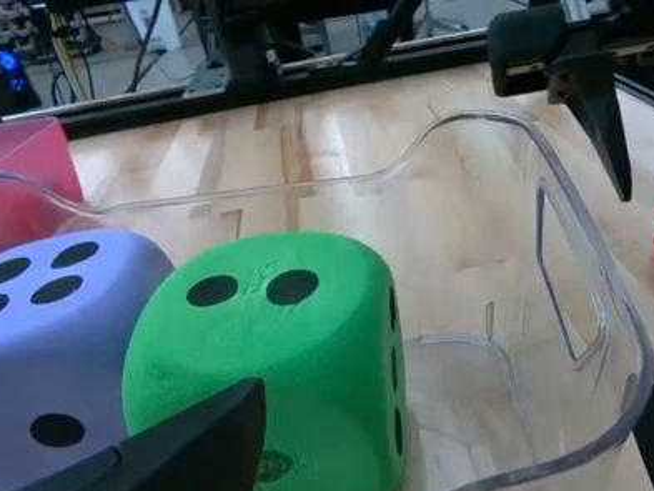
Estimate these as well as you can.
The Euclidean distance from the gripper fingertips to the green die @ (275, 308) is 0.070 metres.
